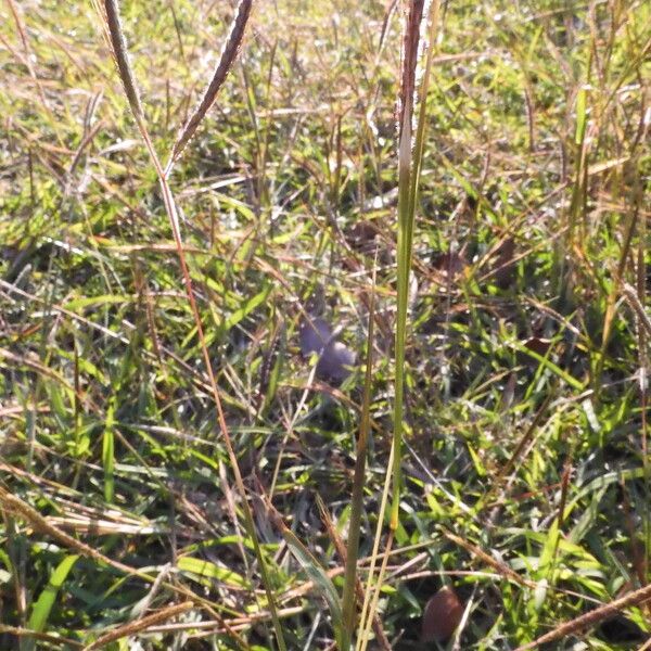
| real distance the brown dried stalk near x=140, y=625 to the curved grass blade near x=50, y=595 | 169 millimetres |
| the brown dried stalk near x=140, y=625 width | 4 millimetres |
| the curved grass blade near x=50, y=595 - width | 7 millimetres |
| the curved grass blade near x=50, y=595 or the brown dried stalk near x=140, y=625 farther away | the curved grass blade |
